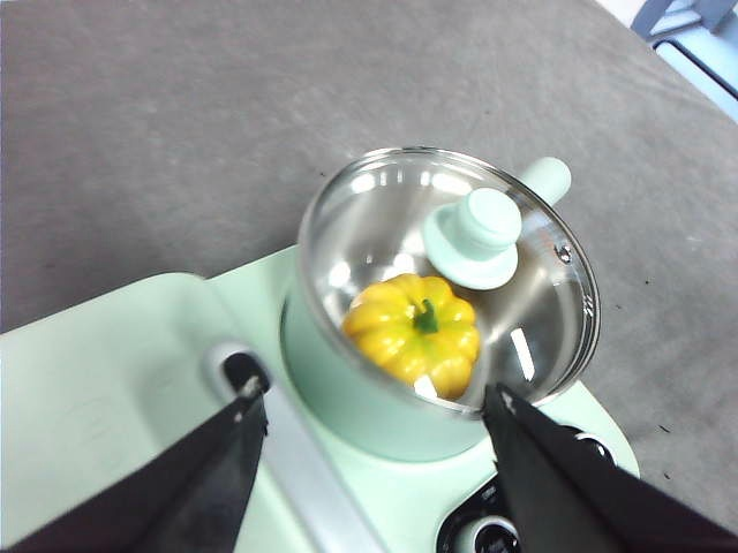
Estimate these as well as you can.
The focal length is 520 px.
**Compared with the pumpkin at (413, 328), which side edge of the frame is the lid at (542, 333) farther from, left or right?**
left

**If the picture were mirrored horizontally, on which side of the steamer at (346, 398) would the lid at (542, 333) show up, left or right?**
left

